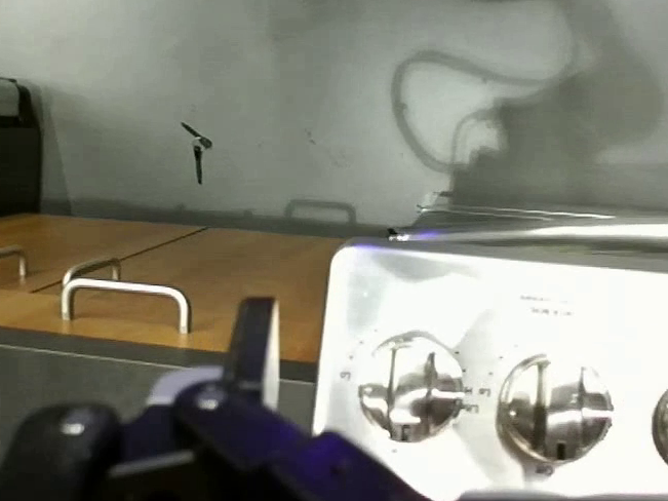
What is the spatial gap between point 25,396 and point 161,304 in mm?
180

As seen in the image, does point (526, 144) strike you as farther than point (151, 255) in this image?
Yes

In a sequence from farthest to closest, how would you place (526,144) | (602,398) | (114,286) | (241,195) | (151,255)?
(241,195), (526,144), (151,255), (114,286), (602,398)

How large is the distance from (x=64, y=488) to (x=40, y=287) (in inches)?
26.99

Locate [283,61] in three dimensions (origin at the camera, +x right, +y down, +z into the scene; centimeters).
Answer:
(-8.4, -31.8, 126.5)

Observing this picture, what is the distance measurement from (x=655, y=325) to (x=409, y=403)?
0.122 m

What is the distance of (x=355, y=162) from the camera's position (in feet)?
4.203

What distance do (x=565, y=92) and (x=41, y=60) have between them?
35.56 inches

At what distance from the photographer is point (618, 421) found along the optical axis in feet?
1.151

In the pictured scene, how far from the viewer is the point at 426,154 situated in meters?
1.256

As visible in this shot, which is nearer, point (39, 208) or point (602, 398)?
point (602, 398)

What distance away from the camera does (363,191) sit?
128.9cm

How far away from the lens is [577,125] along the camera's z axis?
3.930 ft

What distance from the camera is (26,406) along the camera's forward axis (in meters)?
0.496

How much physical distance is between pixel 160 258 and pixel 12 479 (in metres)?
0.882

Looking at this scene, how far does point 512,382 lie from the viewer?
1.171 ft

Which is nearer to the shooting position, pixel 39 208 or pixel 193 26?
pixel 193 26

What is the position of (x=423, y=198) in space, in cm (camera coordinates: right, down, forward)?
(15.1, -8.8, 127.3)

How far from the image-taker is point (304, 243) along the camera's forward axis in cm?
115.3

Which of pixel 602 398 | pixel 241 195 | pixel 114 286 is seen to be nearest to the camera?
pixel 602 398

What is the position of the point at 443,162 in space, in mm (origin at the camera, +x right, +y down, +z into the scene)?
(183, -147, 1253)

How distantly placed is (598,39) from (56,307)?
920mm

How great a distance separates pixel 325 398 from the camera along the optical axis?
372mm
